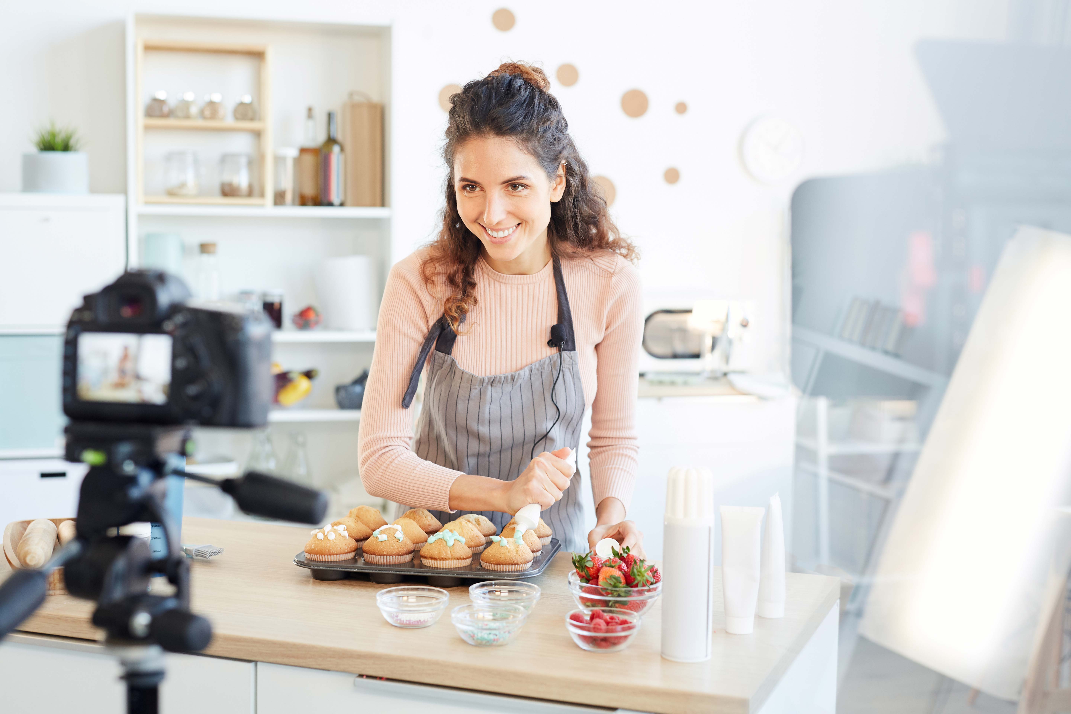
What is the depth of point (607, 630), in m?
1.15
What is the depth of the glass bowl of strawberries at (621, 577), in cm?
120.6
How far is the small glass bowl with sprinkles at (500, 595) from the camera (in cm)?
125.0
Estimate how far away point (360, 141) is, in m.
3.20
